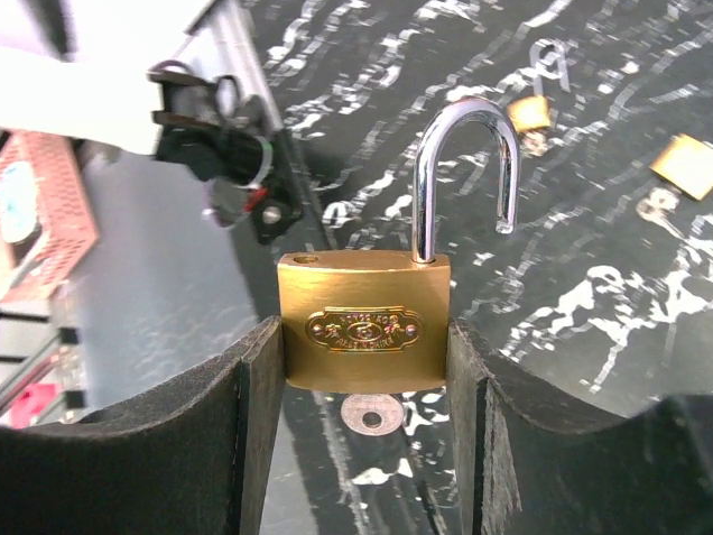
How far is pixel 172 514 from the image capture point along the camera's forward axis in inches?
2.60

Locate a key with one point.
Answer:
(372,413)

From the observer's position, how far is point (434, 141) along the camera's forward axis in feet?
0.425

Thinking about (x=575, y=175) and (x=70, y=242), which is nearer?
(x=575, y=175)

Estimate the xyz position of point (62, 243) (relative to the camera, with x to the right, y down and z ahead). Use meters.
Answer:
(-0.459, -0.037, 0.791)

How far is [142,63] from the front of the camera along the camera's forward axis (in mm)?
774

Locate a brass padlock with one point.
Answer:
(363,323)

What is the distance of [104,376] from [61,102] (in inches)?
17.69

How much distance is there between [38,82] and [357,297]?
422mm

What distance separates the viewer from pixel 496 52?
43.1 centimetres

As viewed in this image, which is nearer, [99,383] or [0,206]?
[99,383]

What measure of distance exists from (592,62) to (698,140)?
10.6 cm

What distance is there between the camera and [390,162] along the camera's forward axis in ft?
1.583

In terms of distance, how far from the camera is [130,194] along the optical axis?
78.4 centimetres

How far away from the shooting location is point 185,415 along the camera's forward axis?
7.6cm

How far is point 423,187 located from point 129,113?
41.0 centimetres

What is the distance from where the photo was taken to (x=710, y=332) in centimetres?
29.8

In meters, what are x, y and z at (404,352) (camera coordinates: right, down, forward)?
(0.014, 0.024, 0.137)

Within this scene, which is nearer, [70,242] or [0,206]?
[70,242]
